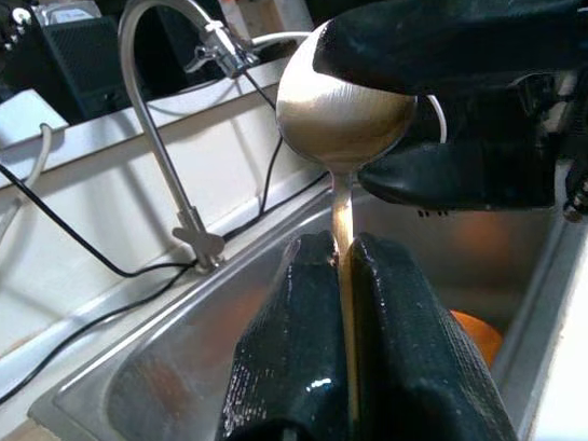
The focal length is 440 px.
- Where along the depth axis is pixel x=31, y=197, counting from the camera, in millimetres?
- Roughly 428 millimetres.
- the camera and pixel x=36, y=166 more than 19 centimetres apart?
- yep
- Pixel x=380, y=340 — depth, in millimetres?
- Pixel x=380, y=340 sits about 64 millimetres away.
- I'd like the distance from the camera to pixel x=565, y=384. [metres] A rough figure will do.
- 0.24 metres from the camera.
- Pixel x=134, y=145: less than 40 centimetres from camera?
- nope
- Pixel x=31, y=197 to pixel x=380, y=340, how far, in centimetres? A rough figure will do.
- roughly 45 centimetres
